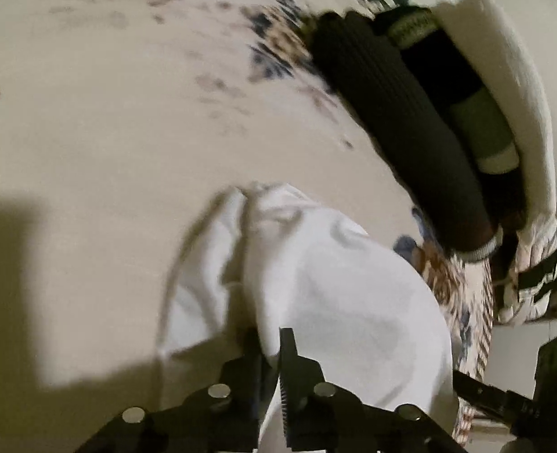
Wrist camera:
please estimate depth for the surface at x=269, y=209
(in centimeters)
It's about 13.8 cm away.
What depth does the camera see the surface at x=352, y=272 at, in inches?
The depth is 5.9 in.
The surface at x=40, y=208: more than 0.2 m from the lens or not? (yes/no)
No.
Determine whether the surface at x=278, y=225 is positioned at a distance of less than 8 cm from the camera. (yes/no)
No.
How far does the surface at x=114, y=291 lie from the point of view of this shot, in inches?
Looks like 3.7 in.
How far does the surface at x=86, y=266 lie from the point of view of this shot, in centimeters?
It's about 8.9 cm away.
